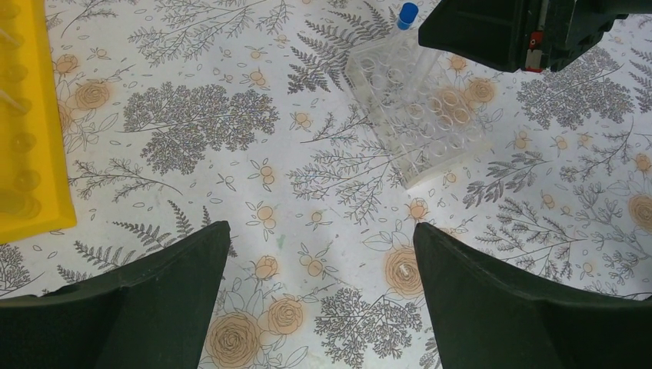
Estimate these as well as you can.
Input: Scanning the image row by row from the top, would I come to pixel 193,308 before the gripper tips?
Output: no
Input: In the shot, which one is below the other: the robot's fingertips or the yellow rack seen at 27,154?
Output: the robot's fingertips
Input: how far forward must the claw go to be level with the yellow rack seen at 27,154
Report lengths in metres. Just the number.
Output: 0.097
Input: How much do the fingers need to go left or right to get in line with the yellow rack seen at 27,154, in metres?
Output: left by 0.226
